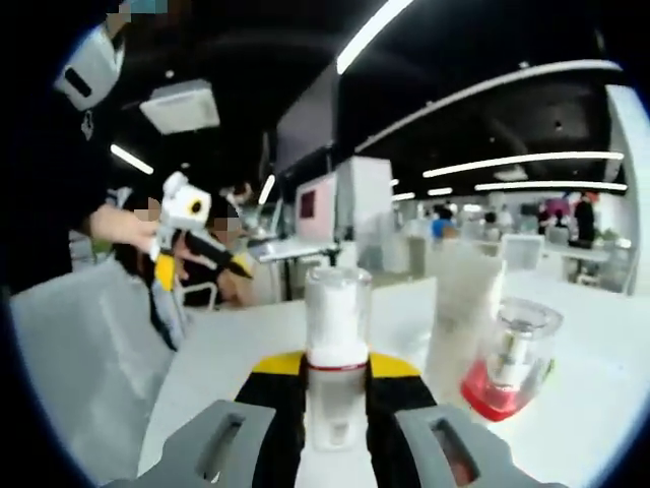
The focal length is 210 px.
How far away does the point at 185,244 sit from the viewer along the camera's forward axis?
0.974 feet

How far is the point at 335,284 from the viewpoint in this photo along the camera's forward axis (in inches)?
3.47

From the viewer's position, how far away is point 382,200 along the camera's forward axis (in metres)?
4.596

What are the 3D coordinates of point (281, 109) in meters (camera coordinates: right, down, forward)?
(-0.838, -2.163, 2.590)

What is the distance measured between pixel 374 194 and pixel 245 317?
176.11 inches

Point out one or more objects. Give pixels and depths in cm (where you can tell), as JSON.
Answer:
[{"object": "clear cap", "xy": [508, 368]}, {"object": "white tube", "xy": [462, 305], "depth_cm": 10.9}, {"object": "white cap", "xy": [337, 336], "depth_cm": 8.8}]

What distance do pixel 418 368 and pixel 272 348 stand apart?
0.243m

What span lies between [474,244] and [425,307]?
216.1 cm

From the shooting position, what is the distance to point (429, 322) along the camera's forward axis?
1.359ft

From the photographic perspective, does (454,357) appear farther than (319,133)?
No

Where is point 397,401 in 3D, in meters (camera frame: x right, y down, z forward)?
(0.022, 0.054, 0.064)

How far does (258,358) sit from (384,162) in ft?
16.928

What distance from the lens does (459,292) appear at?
11.4 centimetres

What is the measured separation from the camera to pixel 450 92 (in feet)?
6.516

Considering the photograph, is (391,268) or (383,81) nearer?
(383,81)

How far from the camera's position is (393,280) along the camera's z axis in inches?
132.50

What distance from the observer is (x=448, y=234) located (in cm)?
271.5
